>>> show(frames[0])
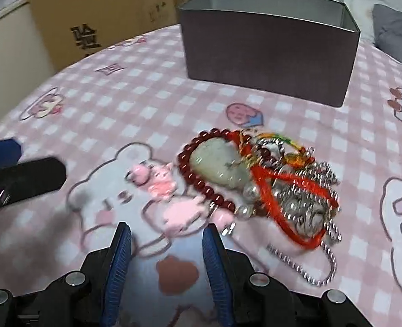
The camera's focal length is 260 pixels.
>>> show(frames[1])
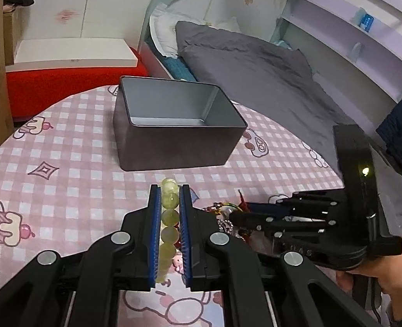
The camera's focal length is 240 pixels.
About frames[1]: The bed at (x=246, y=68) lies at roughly 116.7 cm from the camera.
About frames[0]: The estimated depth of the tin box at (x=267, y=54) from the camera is 18.4 cm.
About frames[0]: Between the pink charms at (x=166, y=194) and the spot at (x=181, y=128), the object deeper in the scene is the spot at (x=181, y=128).
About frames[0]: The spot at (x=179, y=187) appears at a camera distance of 15.4 cm.
